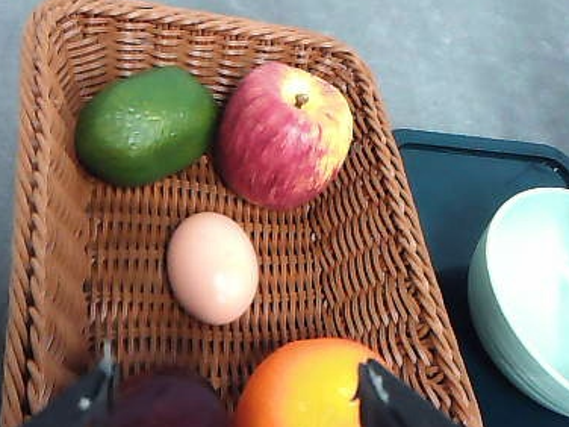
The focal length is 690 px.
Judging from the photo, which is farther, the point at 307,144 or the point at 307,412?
the point at 307,144

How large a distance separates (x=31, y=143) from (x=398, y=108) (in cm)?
28.5

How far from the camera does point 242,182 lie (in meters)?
0.367

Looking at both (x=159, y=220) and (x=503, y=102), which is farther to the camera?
(x=503, y=102)

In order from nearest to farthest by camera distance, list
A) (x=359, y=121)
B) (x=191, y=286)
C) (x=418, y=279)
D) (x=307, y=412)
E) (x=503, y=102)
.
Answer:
(x=307, y=412) → (x=191, y=286) → (x=418, y=279) → (x=359, y=121) → (x=503, y=102)

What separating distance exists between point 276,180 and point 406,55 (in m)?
0.236

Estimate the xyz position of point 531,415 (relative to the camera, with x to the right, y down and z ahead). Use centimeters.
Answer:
(14.0, 11.5, 40.2)

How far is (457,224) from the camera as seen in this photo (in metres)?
0.461

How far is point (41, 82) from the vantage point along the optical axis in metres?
0.321

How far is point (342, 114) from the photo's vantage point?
0.362m

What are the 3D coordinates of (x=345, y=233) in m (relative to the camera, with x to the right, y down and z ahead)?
(0.034, 0.011, 0.381)

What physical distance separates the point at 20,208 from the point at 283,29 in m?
0.195

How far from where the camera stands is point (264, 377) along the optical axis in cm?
29.2

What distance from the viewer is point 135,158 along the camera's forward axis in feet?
1.107

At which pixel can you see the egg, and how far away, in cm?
(212,268), 32.1 cm

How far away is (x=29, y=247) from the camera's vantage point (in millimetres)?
277

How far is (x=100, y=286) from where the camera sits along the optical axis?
33.5cm

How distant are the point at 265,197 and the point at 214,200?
0.113 feet
